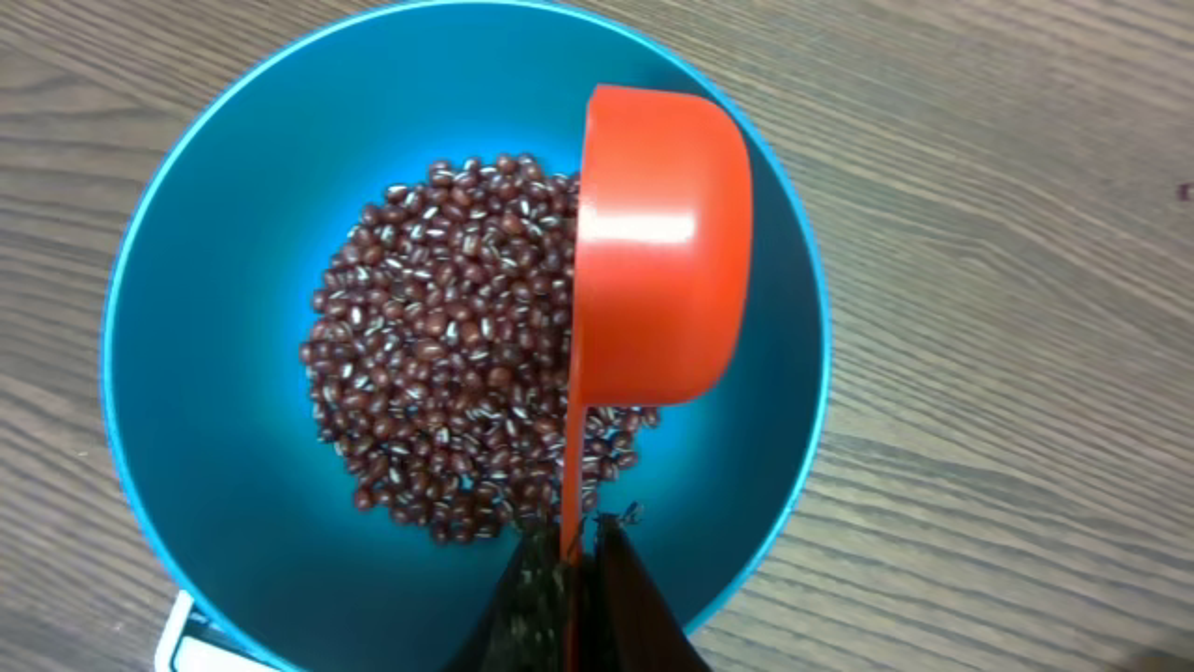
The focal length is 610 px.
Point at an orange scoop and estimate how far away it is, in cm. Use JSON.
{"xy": [665, 170], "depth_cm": 9.0}
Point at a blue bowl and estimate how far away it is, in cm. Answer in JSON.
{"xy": [430, 81], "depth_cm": 17.1}
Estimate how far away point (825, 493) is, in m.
0.239
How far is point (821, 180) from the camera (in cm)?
25.9
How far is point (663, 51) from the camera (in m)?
0.148
